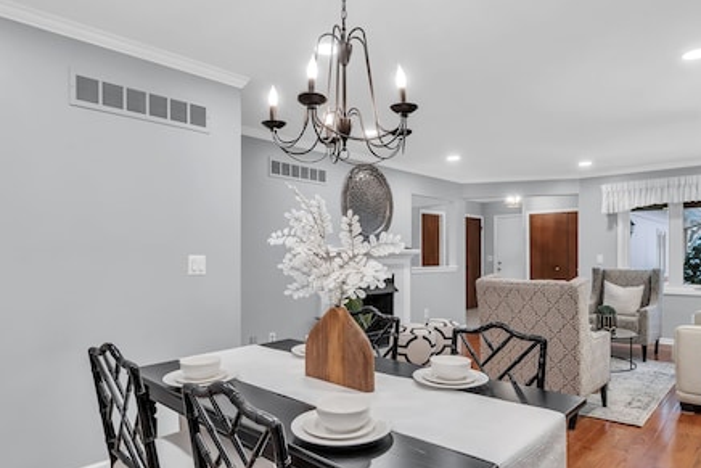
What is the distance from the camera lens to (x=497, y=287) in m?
3.63

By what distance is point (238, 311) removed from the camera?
326cm

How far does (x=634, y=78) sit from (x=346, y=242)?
269cm

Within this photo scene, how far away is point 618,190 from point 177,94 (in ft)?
18.9

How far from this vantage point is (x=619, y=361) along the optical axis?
528 centimetres

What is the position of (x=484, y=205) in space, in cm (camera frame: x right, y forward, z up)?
(267, 957, 54)

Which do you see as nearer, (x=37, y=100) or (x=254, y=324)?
(x=37, y=100)

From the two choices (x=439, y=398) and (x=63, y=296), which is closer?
(x=439, y=398)

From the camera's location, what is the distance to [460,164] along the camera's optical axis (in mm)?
6368

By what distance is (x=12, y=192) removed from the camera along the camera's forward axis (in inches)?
94.6

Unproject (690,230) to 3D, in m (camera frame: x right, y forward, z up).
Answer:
(4.37, 6.13, 0.02)

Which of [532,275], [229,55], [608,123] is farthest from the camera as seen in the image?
[532,275]

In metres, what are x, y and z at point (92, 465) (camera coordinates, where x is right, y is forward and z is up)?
(-1.41, 2.57, -1.27)

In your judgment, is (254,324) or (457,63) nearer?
(457,63)

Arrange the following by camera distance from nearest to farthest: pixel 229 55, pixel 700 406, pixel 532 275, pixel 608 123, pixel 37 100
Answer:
pixel 37 100, pixel 229 55, pixel 700 406, pixel 608 123, pixel 532 275

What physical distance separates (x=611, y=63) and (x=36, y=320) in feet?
11.8

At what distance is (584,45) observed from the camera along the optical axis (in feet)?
9.30

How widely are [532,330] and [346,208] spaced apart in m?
2.57

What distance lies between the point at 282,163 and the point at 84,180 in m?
2.29

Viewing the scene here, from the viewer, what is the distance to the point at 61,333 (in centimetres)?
250

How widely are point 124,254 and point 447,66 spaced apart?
226cm

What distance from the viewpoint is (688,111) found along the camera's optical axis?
400 centimetres

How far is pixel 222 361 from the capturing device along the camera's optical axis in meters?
2.15
